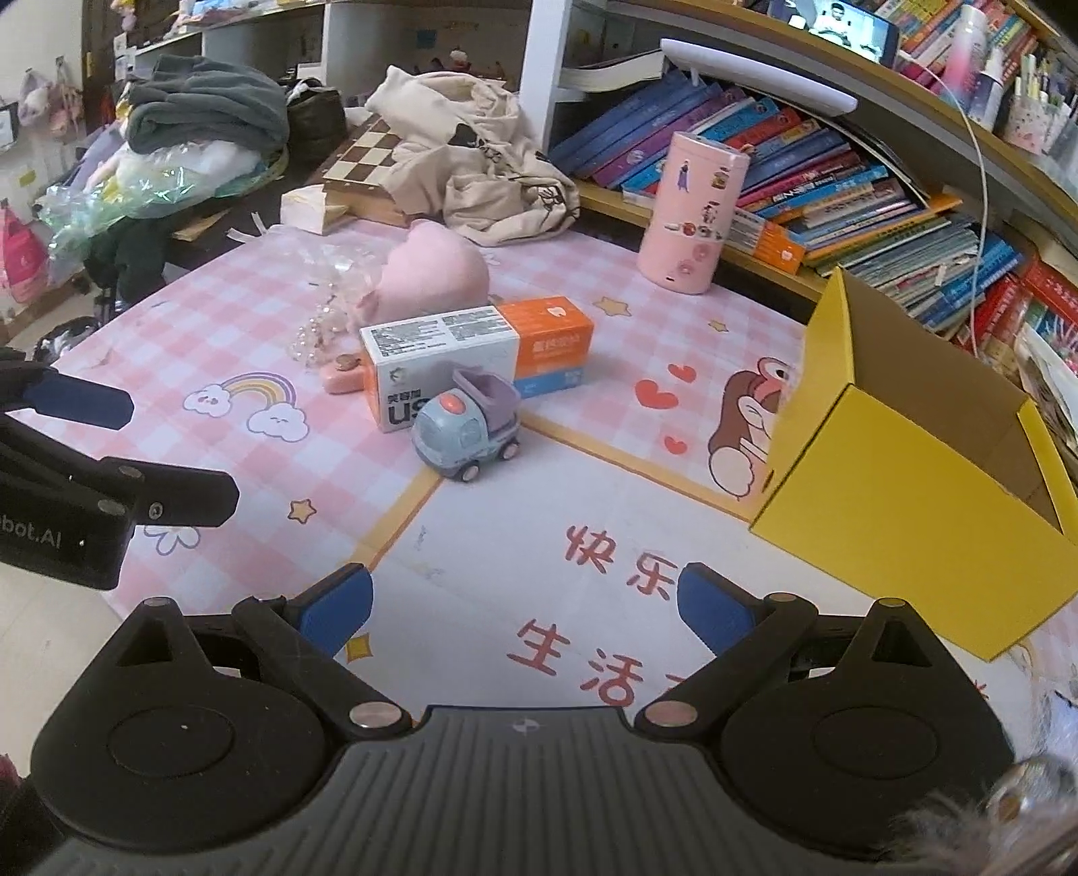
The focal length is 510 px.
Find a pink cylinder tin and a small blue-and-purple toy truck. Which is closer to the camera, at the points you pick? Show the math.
Pink cylinder tin: at (694, 211), depth ~ 43.5 cm
Small blue-and-purple toy truck: at (469, 430), depth ~ 26.7 cm
Depths: 26.7 < 43.5
Answer: small blue-and-purple toy truck
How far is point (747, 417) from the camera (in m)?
0.365
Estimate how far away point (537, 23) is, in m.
0.422
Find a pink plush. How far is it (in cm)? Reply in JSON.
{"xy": [432, 272], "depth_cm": 32.7}
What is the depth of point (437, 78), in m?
0.489
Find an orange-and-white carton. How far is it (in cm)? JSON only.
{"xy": [472, 356], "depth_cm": 29.2}
